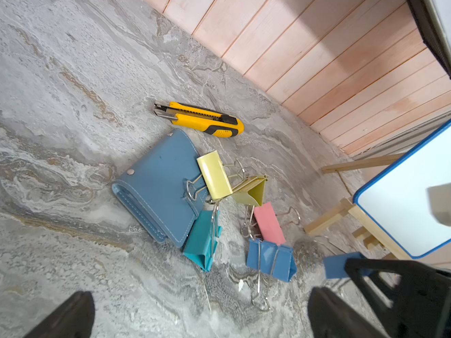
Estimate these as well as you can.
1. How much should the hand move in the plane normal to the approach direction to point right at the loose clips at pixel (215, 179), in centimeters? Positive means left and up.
[-1.5, -3.8]
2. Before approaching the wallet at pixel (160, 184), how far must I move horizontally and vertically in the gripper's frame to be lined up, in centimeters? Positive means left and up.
[3.8, -2.1]
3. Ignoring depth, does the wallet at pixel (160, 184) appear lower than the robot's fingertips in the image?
No
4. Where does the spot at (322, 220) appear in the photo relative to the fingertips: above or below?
Above
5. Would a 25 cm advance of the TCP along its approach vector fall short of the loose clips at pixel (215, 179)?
No
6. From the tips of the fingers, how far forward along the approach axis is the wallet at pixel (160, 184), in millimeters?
119
